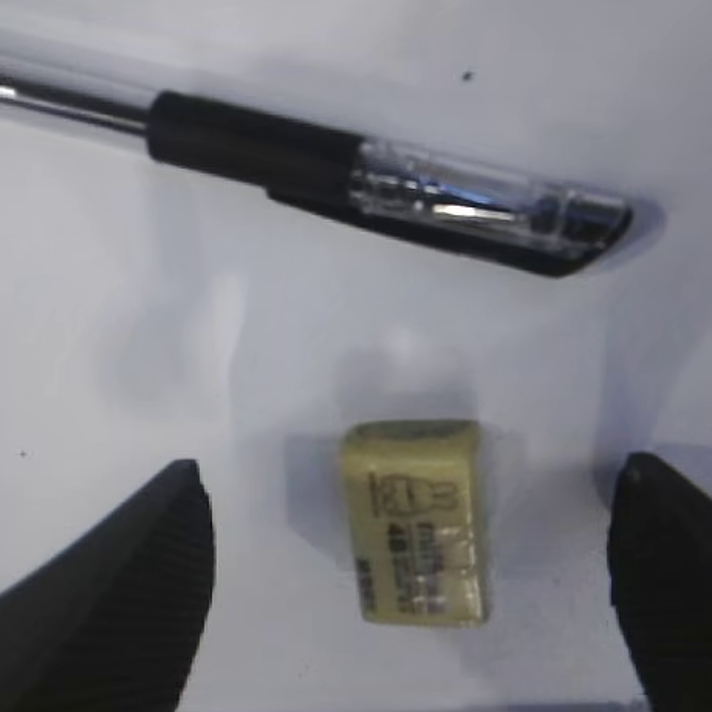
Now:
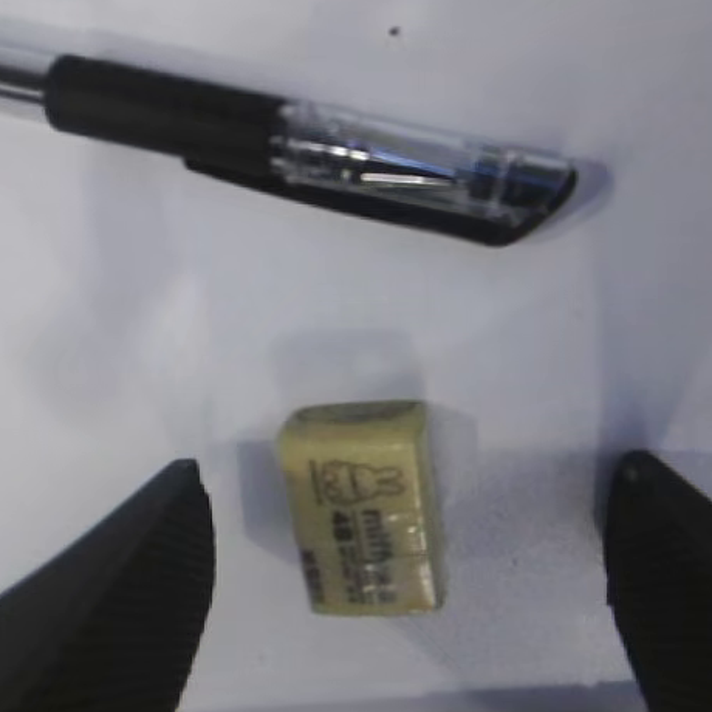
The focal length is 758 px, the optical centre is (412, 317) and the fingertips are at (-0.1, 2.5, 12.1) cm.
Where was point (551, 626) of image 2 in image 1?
[591, 641]
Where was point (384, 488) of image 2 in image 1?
[439, 502]
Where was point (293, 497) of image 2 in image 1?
[351, 508]
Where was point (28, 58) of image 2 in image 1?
[131, 93]
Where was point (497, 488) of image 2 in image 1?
[542, 503]
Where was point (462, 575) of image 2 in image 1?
[507, 588]
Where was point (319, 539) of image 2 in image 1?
[374, 549]
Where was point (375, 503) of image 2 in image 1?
[429, 517]
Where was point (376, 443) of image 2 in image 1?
[434, 459]
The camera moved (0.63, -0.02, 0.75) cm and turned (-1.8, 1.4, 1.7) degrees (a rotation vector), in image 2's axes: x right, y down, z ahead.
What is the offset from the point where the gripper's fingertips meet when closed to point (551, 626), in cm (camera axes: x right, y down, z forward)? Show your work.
In image 1: (591, 641)
Lens distortion: small
Without the rotation = (591, 641) rotated by (1.8, -1.4, -1.7) degrees = (578, 606)
Parallax in x = 578 − 551 = 27 px
Pixels from centre = 578 − 412 = 166 px
Depth = (focal length × move right − pixels from centre × move ahead) ÷ parallax = (758 × 0.63 − 166 × 0.75) ÷ 27 = (477.54 − 124.5) ÷ 27 = 353.04 ÷ 27 = 13.1 cm
Right of the camera = (x − centre x) × depth ÷ focal length = (551 − 412) × 13.1 ÷ 758 = 2.4 cm
Down from the camera = (y − centre y) × depth ÷ focal length = (626 − 317) × 13.1 ÷ 758 = 5.3 cm
From the fingertips = (right, down, depth) − fingertips = (2.4, 5.3, 13.1) − (-0.1, 2.5, 12.1) = (2.5, 2.8, 1.0) cm
Between the fingers? no
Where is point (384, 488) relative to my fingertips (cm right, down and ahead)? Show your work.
In image 1: (439, 502)
Lens distortion: small
Without the rotation = (439, 502) rotated by (1.8, -1.4, -1.7) degrees = (425, 476)
Parallax in x = 425 − 384 = 41 px
Pixels from centre = 425 − 412 = 13 px
Depth = (focal length × move right − pixels from centre × move ahead) ÷ parallax = (758 × 0.63 − 13 × 0.75) ÷ 41 = (477.54 − 9.75) ÷ 41 = 467.79 ÷ 41 = 11.4 cm
Right of the camera = (x − centre x) × depth ÷ focal length = (384 − 412) × 11.4 ÷ 758 = -0.4 cm
Down from the camera = (y − centre y) × depth ÷ focal length = (488 − 317) × 11.4 ÷ 758 = 2.6 cm
From the fingertips = (right, down, depth) − fingertips = (-0.4, 2.6, 11.4) − (-0.1, 2.5, 12.1) = (-0.3, 0.1, -0.7) cm
Between the fingers? yes
